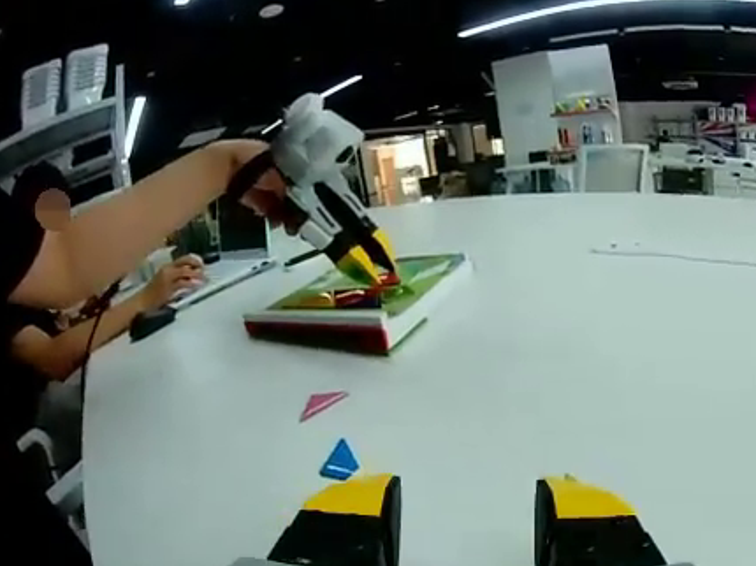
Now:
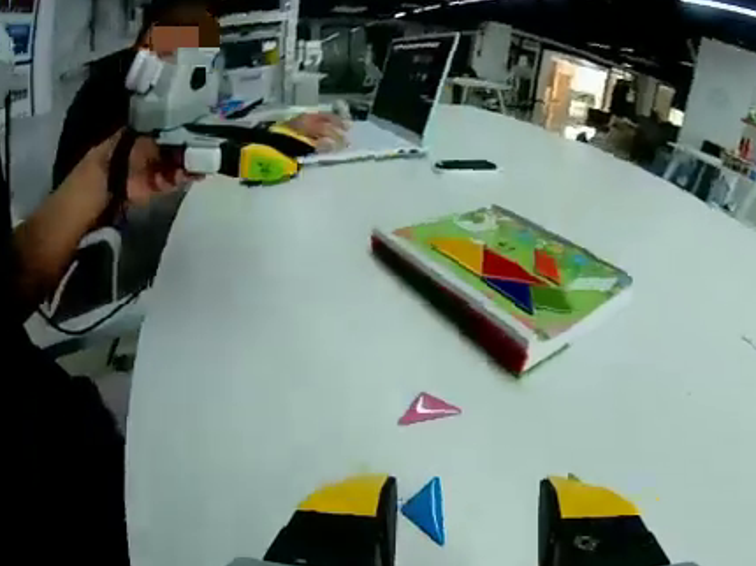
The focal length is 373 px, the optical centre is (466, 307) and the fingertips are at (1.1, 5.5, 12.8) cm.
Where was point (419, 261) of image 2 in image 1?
[283, 317]
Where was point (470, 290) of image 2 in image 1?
[327, 315]
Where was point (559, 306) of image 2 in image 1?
[404, 293]
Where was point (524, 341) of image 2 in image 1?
[378, 321]
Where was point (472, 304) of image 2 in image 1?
[331, 322]
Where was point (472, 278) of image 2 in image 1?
[328, 309]
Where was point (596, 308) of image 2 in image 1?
[438, 282]
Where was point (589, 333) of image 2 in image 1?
[442, 302]
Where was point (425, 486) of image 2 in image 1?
[335, 449]
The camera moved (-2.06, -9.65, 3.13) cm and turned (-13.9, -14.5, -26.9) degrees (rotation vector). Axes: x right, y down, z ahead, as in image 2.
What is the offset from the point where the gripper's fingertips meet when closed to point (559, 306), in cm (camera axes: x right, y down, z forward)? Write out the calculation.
Same point in image 1: (404, 293)
Lens distortion: small
With the camera's turn undone = (404, 293) rotated by (13.9, 14.5, 26.9) degrees = (531, 197)
Disparity in y = 197 − 306 = -109 px
Pixels from centre = 197 − 307 = -110 px
Depth = (focal length × move down − pixels from centre × move ahead) ÷ disparity = (373 × (-9.65) − (-110) × 3.13) ÷ (-109) = (-3599.45 − (-344.3)) ÷ (-109) = -3255.15 ÷ (-109) = 29.9 cm
Right of the camera ≈ 7.7 cm
Down from the camera ≈ -0.1 cm
Offset = (right, down, depth) − fingertips = (7.7, -0.1, 29.9) − (1.1, 5.5, 12.8) = (6.6, -5.6, 17.1) cm
Between the fingers? no
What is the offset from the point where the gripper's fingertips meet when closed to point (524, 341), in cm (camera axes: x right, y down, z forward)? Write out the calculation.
Same point in image 1: (378, 321)
Lens distortion: small
With the camera's turn undone = (378, 321) rotated by (13.9, 14.5, 26.9) degrees = (494, 213)
Disparity in y = 213 − 341 = -128 px
Pixels from centre = 213 − 307 = -94 px
Depth = (focal length × move down − pixels from centre × move ahead) ÷ disparity = (373 × (-9.65) − (-94) × 3.13) ÷ (-128) = (-3599.45 − (-294.22)) ÷ (-128) = -3305.23 ÷ (-128) = 25.8 cm
Right of the camera = (x − centre x) × depth ÷ focal length = (524 − 466) × 25.8 ÷ 373 = 4.0 cm
Down from the camera = (y − centre y) × depth ÷ focal length = (341 − 307) × 25.8 ÷ 373 = 2.4 cm
Offset = (right, down, depth) − fingertips = (4.0, 2.4, 25.8) − (1.1, 5.5, 12.8) = (2.9, -3.1, 13.0) cm
Between the fingers? no
